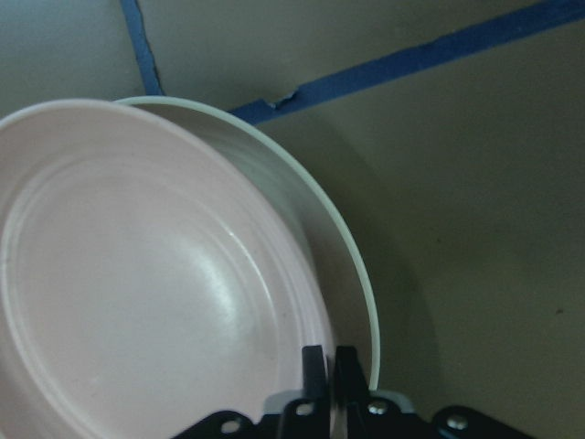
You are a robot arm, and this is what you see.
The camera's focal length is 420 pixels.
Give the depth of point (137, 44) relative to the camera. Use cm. 20.6 centimetres
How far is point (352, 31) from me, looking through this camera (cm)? 17.2 centimetres
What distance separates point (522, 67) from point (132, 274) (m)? 0.181 metres
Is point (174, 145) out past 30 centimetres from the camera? no
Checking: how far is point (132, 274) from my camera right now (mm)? 193 millimetres
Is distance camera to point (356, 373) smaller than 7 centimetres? no
